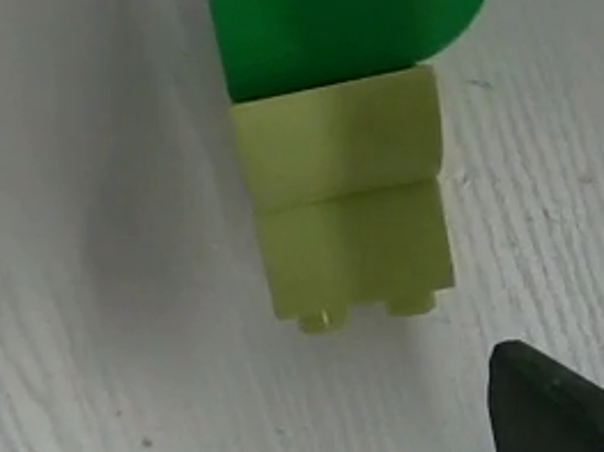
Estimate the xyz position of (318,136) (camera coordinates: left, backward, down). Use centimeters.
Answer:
(-0.2, -14.2, -1.4)

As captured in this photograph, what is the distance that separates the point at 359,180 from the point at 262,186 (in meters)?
0.016

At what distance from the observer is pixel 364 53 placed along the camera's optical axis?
15.1cm

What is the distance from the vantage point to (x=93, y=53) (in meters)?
0.181

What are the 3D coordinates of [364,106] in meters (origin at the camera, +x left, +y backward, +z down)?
(-0.009, -0.140, -0.018)

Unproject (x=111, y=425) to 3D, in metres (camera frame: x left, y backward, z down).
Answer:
(0.041, -0.195, 0.043)

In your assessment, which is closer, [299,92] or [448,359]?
[299,92]

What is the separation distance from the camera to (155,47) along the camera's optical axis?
181 millimetres

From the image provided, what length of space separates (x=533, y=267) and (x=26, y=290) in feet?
0.349

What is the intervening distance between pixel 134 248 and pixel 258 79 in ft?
0.177

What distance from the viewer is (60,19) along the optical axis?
179mm

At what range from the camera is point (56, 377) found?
193 millimetres

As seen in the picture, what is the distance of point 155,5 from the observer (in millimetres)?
179

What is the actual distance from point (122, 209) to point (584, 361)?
4.03 inches

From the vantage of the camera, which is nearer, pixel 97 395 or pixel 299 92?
pixel 299 92

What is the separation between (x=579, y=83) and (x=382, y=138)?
0.198 feet

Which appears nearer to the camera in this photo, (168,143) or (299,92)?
(299,92)

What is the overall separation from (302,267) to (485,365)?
0.059 meters

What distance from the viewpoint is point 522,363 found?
132mm

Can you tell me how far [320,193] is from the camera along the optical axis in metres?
0.151

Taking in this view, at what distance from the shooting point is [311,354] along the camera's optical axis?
19.3 centimetres
